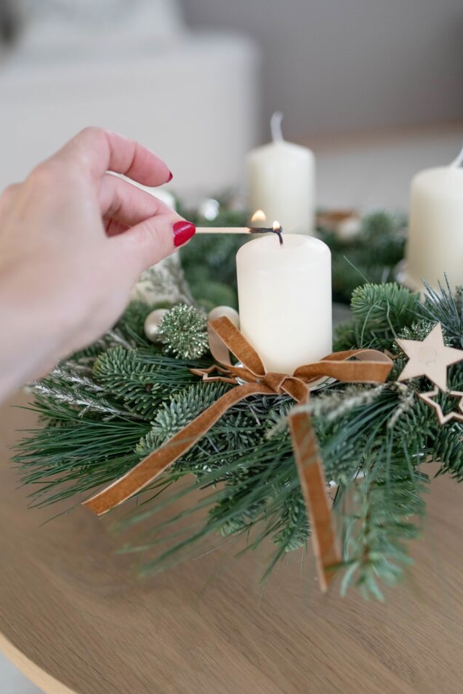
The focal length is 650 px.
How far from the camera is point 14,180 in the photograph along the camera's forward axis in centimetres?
238

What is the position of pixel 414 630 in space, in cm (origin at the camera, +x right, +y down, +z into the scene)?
(14, 22, 50)

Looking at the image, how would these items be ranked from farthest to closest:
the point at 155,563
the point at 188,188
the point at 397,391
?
the point at 188,188
the point at 397,391
the point at 155,563

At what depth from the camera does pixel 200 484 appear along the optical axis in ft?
1.55

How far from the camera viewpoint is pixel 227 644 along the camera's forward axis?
0.50 metres

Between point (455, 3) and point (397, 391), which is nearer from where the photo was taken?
point (397, 391)

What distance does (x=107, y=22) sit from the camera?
2.45 meters

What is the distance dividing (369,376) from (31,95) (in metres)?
2.08

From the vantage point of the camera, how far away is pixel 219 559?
22.8 inches

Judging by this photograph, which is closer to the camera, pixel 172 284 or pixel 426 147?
pixel 172 284

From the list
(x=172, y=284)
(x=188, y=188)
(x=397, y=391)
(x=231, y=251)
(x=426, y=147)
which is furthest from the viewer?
(x=426, y=147)

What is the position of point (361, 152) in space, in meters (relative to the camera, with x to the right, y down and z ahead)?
(0.62, -0.93, 3.13)

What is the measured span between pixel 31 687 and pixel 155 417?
0.36 m

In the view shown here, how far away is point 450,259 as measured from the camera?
0.76 m

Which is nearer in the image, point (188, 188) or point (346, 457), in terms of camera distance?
point (346, 457)

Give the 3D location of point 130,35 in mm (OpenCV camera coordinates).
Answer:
(-378, -1172, 2475)

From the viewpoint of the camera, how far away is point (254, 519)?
49 cm

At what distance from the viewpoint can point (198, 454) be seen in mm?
532

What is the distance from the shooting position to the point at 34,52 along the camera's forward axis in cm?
241

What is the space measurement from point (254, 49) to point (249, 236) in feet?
6.03

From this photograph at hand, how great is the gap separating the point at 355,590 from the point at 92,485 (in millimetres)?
236

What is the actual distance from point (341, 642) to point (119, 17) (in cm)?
249

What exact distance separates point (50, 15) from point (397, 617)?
250 centimetres
